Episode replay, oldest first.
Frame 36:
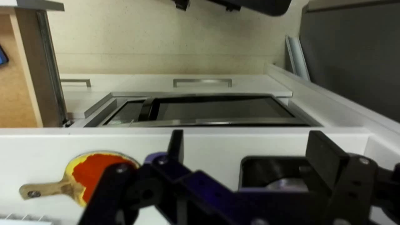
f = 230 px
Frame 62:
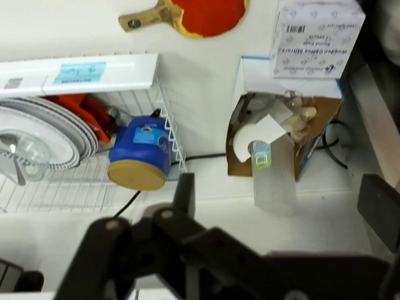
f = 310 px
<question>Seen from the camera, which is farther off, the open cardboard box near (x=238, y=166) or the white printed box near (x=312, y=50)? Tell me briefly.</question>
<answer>The open cardboard box is farther.</answer>
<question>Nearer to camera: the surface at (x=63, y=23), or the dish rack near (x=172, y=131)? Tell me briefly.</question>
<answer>The surface at (x=63, y=23), by the look of it.</answer>
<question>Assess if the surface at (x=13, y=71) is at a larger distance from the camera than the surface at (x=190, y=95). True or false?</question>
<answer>false</answer>
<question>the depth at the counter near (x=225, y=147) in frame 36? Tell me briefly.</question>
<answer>About 46.9 cm.</answer>
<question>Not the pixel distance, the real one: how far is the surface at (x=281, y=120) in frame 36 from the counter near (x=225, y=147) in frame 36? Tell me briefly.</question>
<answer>Looks like 19.7 cm.</answer>
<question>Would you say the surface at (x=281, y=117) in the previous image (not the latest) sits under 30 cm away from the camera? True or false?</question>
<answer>false</answer>
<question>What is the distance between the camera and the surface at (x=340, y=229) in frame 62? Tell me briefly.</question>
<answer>Estimated at 80.9 cm.</answer>
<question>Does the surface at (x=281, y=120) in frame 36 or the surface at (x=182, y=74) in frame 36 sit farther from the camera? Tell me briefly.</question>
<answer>The surface at (x=182, y=74) in frame 36.</answer>
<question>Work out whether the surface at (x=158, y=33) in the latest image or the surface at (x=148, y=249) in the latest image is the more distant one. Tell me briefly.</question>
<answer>The farther one is the surface at (x=158, y=33) in the latest image.</answer>
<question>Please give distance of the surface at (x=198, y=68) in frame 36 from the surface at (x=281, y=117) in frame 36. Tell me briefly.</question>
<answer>Close to 67.9 cm.</answer>
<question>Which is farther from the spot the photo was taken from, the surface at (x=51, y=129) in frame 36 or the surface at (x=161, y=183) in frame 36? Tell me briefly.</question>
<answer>That's the surface at (x=51, y=129) in frame 36.</answer>
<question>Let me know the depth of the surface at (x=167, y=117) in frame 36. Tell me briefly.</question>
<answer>That's 62.4 cm.</answer>
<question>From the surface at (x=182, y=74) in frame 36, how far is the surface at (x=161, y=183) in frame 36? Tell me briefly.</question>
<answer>The distance is about 113.3 cm.</answer>
